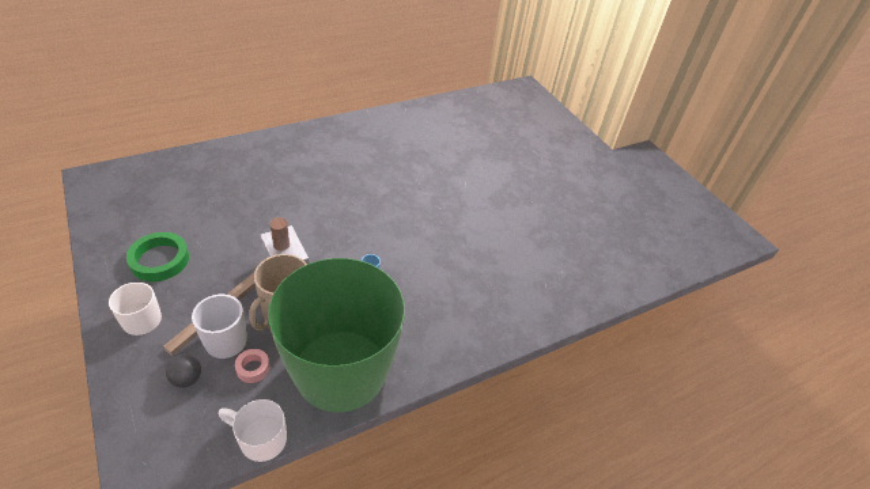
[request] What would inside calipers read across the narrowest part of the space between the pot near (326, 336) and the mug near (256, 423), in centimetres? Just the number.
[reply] 4
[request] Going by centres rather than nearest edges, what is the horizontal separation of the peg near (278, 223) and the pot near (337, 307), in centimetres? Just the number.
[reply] 25
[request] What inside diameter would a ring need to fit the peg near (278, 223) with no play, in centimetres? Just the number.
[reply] 3
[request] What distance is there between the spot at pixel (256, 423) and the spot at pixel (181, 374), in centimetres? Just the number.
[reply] 14
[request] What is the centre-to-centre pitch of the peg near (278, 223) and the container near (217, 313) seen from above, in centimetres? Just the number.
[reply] 18
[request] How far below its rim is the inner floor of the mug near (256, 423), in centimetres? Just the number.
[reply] 5
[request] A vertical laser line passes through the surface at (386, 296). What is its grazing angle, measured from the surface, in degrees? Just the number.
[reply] 5
